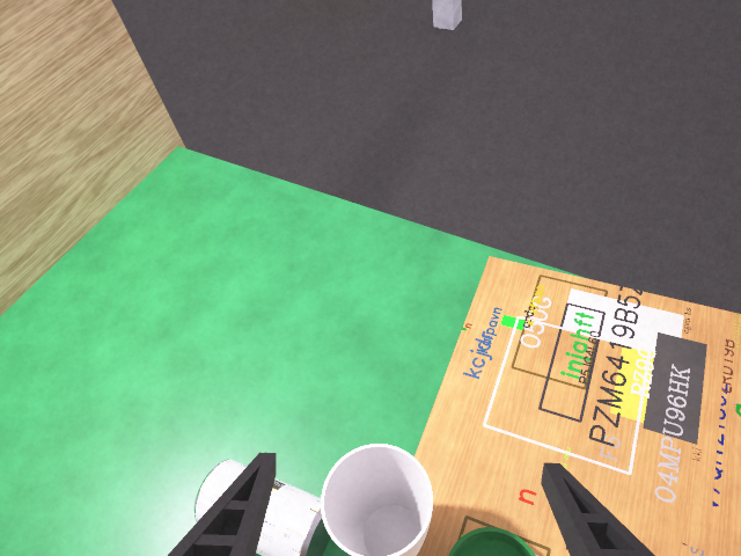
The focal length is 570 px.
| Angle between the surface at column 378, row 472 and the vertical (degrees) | 7 degrees |
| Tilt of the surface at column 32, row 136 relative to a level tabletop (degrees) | 90 degrees |
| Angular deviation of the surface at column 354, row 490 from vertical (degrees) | 7 degrees |
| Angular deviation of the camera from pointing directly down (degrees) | 38 degrees |
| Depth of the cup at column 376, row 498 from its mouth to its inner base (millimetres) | 119 millimeters |
